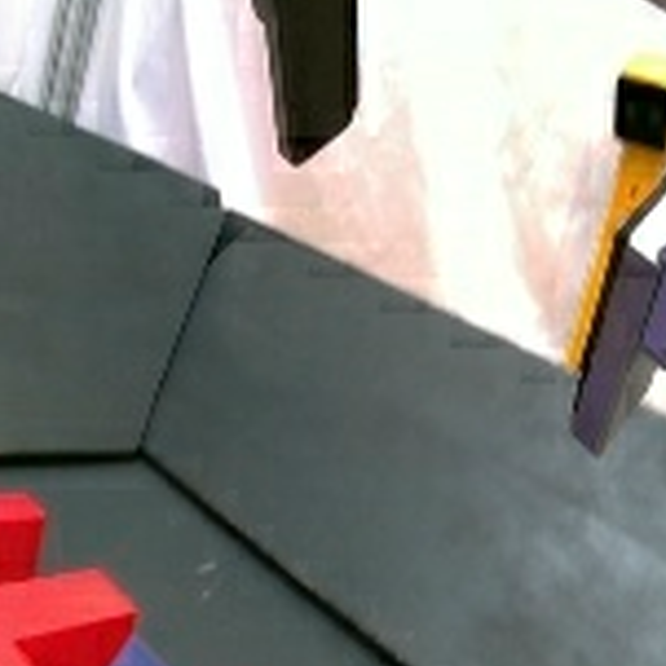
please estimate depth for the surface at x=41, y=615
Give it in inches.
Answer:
The camera is 10.5 inches from the surface at x=41, y=615.
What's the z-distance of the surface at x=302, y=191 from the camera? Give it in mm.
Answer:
The surface at x=302, y=191 sits about 657 millimetres away.
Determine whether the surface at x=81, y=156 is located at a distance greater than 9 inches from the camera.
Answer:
Yes.
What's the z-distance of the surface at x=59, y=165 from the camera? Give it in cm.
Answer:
About 53.5 centimetres.
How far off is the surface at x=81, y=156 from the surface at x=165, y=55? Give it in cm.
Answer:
They're about 25.6 centimetres apart.
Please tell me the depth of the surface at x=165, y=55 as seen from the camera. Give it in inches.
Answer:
30.6 inches.
